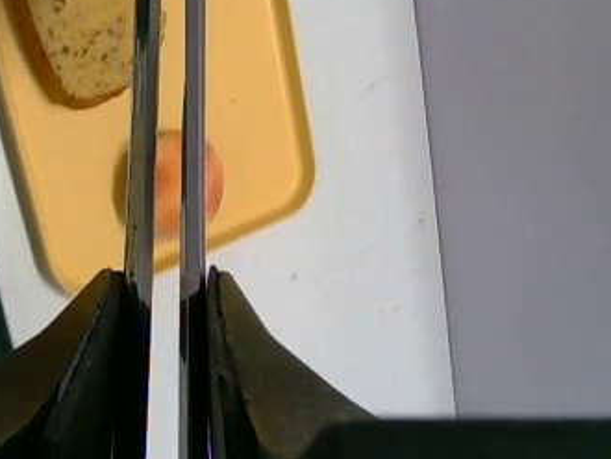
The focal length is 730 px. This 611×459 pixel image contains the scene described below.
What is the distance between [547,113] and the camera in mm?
586

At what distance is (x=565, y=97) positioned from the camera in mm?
573

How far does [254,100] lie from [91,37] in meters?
0.15

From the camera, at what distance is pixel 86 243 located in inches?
16.75

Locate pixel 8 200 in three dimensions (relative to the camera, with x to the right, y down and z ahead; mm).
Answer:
(-167, -16, 390)

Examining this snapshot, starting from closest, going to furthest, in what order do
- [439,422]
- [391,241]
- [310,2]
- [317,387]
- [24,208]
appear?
1. [439,422]
2. [317,387]
3. [24,208]
4. [310,2]
5. [391,241]

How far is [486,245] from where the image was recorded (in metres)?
0.66

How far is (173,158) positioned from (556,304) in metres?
0.40

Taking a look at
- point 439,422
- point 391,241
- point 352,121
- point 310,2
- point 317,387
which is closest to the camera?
point 439,422

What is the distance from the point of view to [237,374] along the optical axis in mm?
90

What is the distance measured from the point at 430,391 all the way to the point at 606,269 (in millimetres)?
196

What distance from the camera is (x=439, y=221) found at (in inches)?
26.88

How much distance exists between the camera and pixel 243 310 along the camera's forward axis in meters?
0.12

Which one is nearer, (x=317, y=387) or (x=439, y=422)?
(x=439, y=422)

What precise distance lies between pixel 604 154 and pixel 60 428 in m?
0.56

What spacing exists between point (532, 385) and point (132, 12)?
477 mm

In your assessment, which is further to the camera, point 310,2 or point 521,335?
point 521,335

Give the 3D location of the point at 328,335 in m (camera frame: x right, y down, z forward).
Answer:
(0.017, 0.085, 0.591)

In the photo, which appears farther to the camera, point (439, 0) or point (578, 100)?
point (439, 0)

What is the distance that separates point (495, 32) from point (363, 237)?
19.2cm

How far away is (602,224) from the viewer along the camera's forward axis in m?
0.58

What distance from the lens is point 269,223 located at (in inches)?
20.53

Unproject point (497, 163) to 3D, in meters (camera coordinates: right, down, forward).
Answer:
(0.156, -0.055, 0.629)
